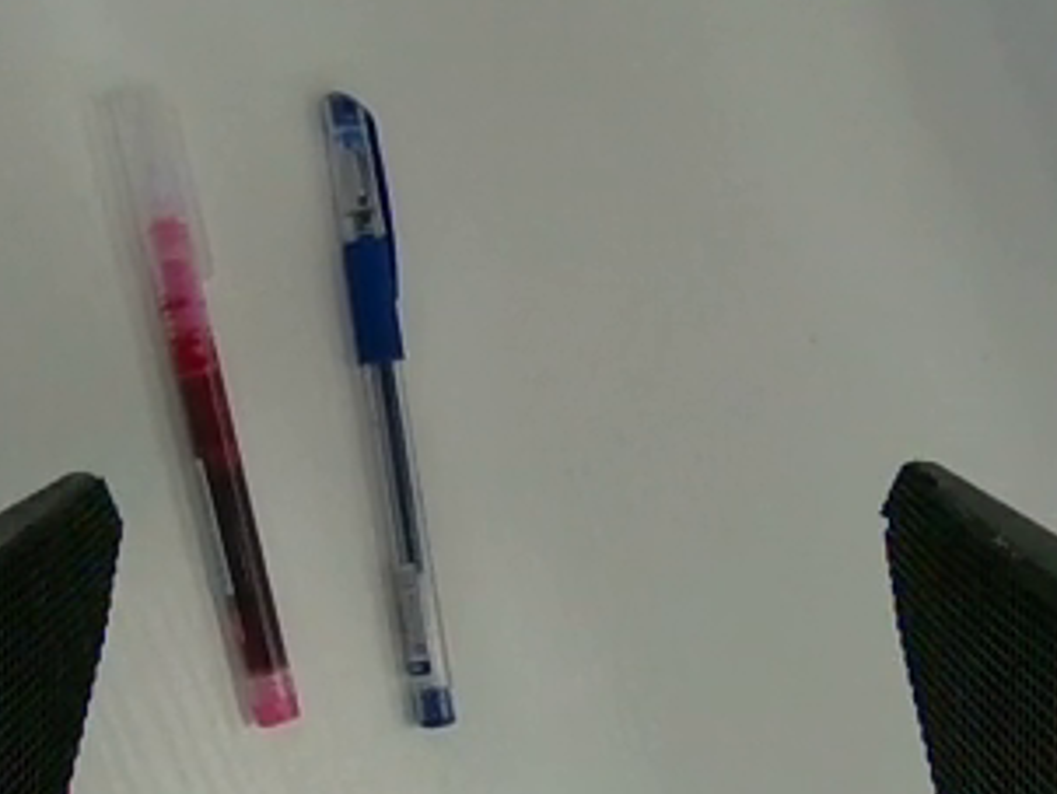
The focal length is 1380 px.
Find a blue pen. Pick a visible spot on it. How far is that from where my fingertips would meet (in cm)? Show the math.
Where the fingertips would meet: pixel (492, 499), depth ≈ 14.9 cm
Blue pen: pixel (358, 162), depth ≈ 32.9 cm
Forward = object depth - fingertip depth = 32.9 - 14.9 = 18.0 cm
Right of the fingertips ≈ -3.4 cm
Down from the fingertips ≈ -5.8 cm
Distance = √(forward² + right² + down²) = √(18.0² + (-3.4)² + (-5.8)²) = 19.2 cm
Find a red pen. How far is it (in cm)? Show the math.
Position in the image: (148, 131)
Edges: (139, 89), (275, 725)
Span in the image = √((275 - 139)² + (725 - 89)²) = 650 px
Actual span ≈ 14.4 cm
Distance from the camera = focal length × actual span / span in the image = 1380 × 14.4 / 650 = 30.6 cm
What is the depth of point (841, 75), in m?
0.431
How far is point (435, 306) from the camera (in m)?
0.338
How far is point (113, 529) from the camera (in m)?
0.151
